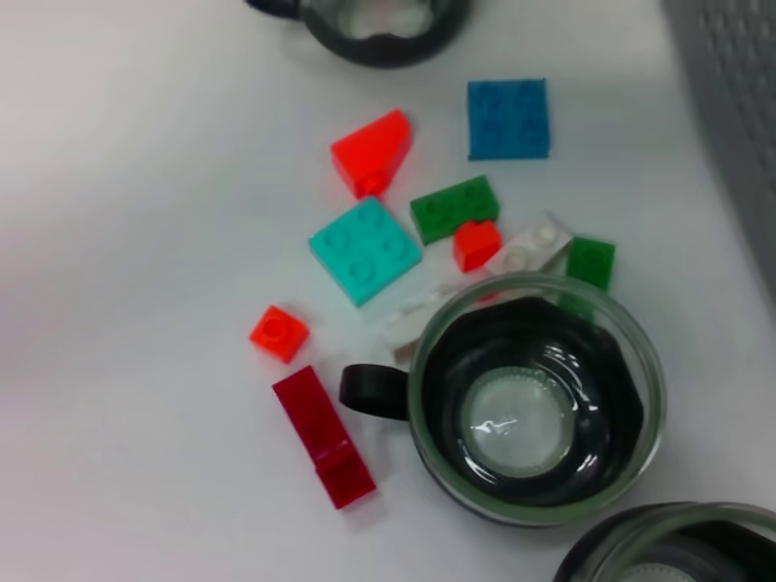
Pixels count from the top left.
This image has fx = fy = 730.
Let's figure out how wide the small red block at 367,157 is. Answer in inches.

That'd be about 0.9 inches.

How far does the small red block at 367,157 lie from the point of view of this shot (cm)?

It's roughly 27.6 centimeters from the lens.

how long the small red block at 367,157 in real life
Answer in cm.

About 3.1 centimeters.

